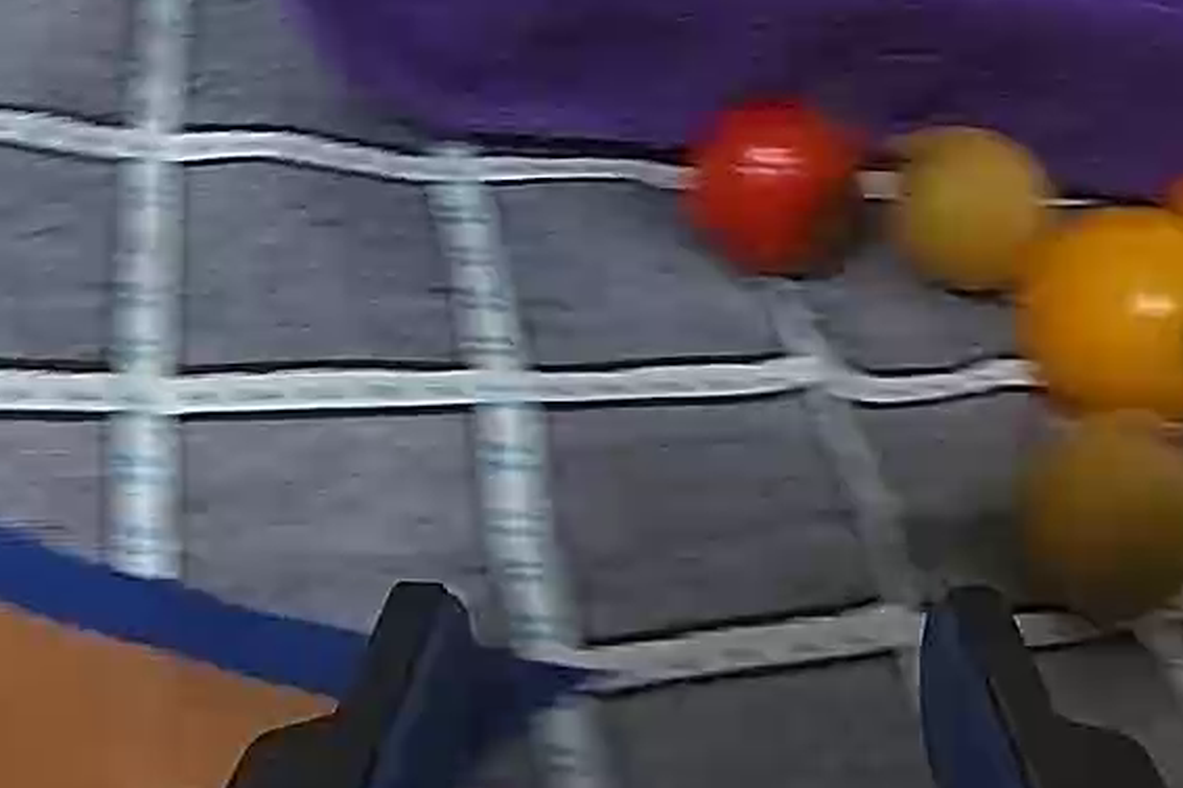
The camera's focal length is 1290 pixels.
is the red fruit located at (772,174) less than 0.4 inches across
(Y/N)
N
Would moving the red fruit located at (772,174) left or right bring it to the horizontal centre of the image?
left
